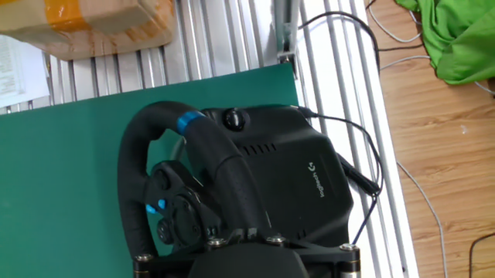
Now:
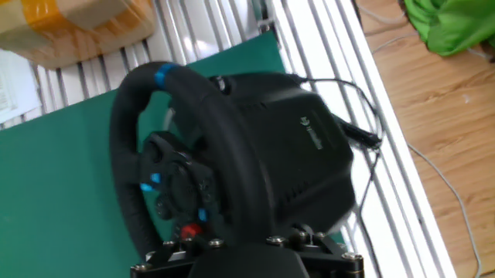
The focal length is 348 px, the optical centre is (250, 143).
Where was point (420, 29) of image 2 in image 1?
[432, 54]
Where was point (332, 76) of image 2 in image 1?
[343, 116]
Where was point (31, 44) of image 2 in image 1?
[48, 39]
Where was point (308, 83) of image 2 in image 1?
[317, 119]
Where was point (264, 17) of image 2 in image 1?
[286, 49]
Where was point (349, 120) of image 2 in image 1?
[353, 163]
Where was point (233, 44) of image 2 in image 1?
[250, 67]
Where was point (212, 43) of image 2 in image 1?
[229, 63]
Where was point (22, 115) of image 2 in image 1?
[29, 101]
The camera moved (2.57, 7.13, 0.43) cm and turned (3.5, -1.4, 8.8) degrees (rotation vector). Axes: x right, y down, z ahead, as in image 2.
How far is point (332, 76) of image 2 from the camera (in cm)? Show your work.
Same point in image 1: (343, 116)
Lens distortion: small
Corrected for the turn = (343, 116) rotated by (-3.5, 1.4, -8.8) degrees = (348, 123)
Shift in y = 123 - 76 = 47 px
Pixels from centre = 123 - 143 = -20 px
Depth = (focal length * move down - pixels from centre * move ahead) / shift = (348 * 7.13 - (-20) * 0.43) / 47 = (2481.24 - (-8.6)) / 47 = 2489.84 / 47 = 53.0 cm
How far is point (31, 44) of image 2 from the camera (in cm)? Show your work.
Same point in image 1: (48, 39)
Lens distortion: small
Corrected for the turn = (48, 39) rotated by (-3.5, 1.4, -8.8) degrees = (50, 93)
Shift in y = 93 - 44 = 49 px
Pixels from centre = 93 - 143 = -50 px
Depth = (focal length * move down - pixels from centre * move ahead) / shift = (348 * 7.13 - (-50) * 0.43) / 49 = (2481.24 - (-21.5)) / 49 = 2502.74 / 49 = 51.1 cm
